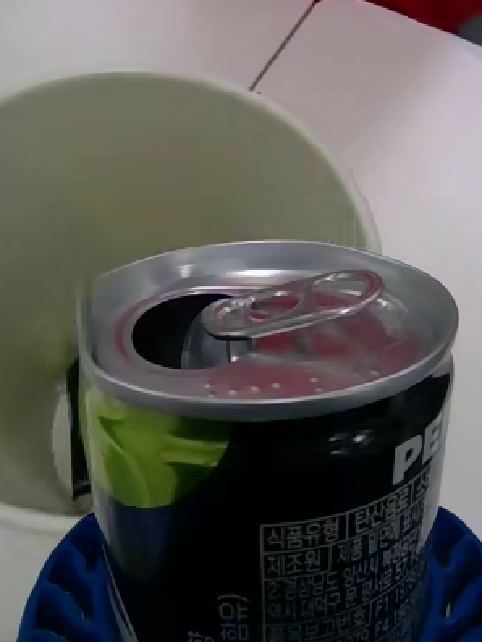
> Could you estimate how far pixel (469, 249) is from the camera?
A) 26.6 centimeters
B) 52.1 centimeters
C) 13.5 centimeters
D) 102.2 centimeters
B)
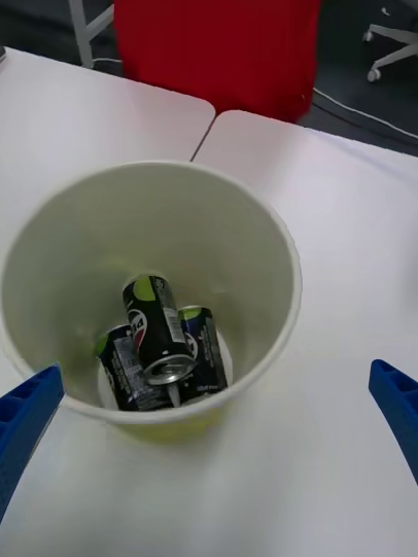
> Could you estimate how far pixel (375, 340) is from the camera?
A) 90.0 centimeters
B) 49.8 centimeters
B)
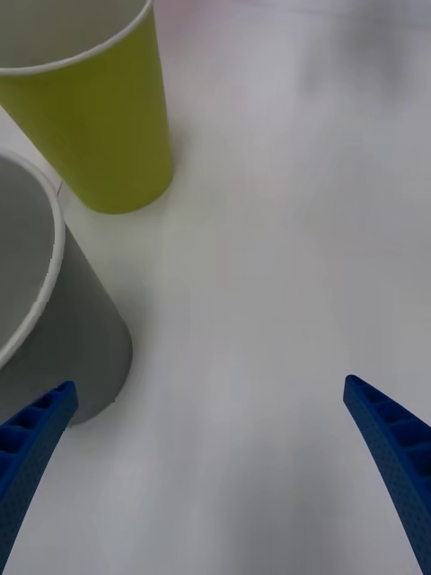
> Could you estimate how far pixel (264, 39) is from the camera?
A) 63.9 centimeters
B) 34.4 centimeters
A)
